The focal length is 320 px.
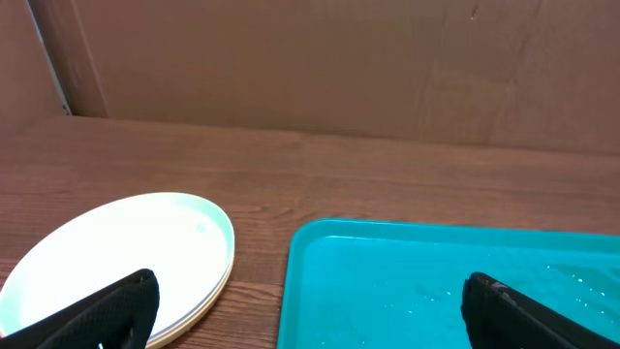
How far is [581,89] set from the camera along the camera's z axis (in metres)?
0.547

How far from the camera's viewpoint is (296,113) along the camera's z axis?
1.985ft

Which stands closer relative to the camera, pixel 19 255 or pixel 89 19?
pixel 19 255

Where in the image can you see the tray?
(437, 281)

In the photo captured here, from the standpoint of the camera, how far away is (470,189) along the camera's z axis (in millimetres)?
469

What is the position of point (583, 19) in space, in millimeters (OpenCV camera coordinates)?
(428, -244, 490)

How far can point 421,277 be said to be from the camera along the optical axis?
0.312m

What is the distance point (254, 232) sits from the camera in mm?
360

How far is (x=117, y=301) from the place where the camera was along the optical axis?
76 millimetres

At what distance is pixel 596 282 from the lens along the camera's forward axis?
0.318m

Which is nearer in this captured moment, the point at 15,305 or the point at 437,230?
the point at 15,305

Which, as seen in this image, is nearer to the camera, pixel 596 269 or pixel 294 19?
pixel 596 269

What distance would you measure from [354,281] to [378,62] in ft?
1.271

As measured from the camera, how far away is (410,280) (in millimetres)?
308

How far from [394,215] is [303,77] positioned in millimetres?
305

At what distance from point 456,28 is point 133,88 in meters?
0.601

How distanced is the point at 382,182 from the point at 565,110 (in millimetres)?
394

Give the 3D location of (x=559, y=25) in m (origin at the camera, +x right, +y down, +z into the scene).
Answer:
(0.395, -0.238, 0.496)
